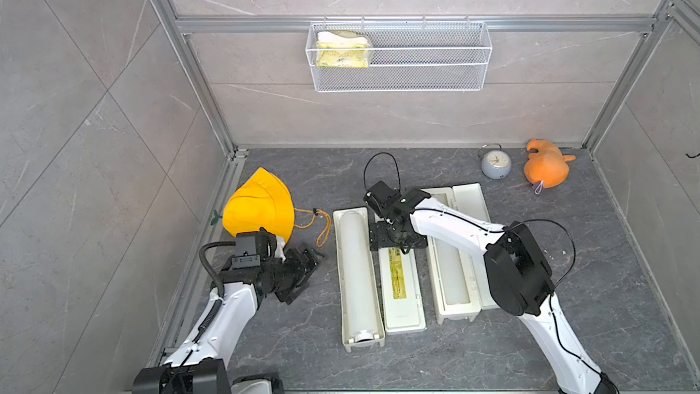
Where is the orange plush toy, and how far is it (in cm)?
(548, 166), 107.7 cm
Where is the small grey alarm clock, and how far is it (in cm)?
(495, 163), 113.2 cm
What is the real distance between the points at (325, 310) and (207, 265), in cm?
33.0
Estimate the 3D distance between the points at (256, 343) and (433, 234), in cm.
48.8
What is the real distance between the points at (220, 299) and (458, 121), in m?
0.870
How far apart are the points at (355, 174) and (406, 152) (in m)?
0.182
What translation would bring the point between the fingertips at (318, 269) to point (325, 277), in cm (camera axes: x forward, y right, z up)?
7.1, 0.4, -3.5
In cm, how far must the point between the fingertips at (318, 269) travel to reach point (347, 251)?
8.7
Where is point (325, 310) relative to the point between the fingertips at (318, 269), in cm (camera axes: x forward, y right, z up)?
2.0, 1.5, -10.1
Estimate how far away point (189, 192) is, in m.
0.986
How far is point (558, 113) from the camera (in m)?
1.175
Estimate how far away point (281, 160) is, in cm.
119.7
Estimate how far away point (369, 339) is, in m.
0.798
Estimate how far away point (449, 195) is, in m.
1.012
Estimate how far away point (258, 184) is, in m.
1.120
